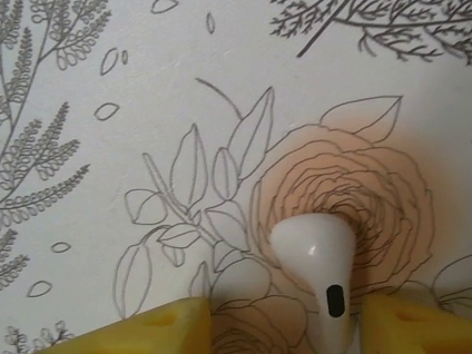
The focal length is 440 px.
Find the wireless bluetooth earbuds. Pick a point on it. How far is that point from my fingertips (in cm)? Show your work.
Where the fingertips would meet: pixel (285, 316), depth ~ 9.3 cm
Wireless bluetooth earbuds: pixel (316, 268), depth ~ 8.3 cm
Forward = object depth - fingertip depth = 8.3 - 9.3 = -1.0 cm
Right of the fingertips ~ 0.6 cm
Down from the fingertips ~ -1.3 cm
Straight-line distance = sqrt(forward**2 + right**2 + down**2) = sqrt((-1.0)**2 + 0.6**2 + (-1.3)**2) = 1.7 cm
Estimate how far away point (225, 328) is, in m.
0.100
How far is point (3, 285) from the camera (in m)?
0.103
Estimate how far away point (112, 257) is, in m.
0.098
